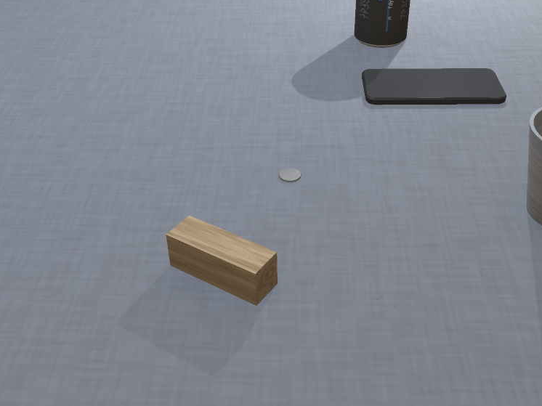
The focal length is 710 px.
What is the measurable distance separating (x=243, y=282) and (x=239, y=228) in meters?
0.09

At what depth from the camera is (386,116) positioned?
73.8 cm

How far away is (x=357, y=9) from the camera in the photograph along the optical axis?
863 mm

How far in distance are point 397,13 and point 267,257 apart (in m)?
0.45

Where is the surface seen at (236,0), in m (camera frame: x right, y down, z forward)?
(-0.049, -0.290, 1.009)

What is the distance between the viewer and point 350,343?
49.1 centimetres

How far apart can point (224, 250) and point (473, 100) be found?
0.37 m

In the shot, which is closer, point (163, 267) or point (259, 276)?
point (259, 276)

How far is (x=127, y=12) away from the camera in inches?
38.55

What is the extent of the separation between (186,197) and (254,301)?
14.9 cm

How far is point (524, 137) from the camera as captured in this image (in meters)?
0.70

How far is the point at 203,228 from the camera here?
0.55m

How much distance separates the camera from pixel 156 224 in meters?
0.60

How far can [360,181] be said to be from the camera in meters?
0.65

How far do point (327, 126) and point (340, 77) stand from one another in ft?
0.37

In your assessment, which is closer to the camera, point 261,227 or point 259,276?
point 259,276

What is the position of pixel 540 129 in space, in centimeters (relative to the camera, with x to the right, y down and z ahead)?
(22.6, -6.1, 58.8)

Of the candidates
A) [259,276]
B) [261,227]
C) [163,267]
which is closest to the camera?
[259,276]

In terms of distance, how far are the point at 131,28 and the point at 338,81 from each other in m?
0.31

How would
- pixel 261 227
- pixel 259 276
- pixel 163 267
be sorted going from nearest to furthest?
pixel 259 276 → pixel 163 267 → pixel 261 227

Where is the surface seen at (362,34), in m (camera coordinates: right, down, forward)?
(0.113, -0.209, 0.871)

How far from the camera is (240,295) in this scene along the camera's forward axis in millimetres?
526

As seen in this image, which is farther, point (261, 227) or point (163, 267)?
point (261, 227)
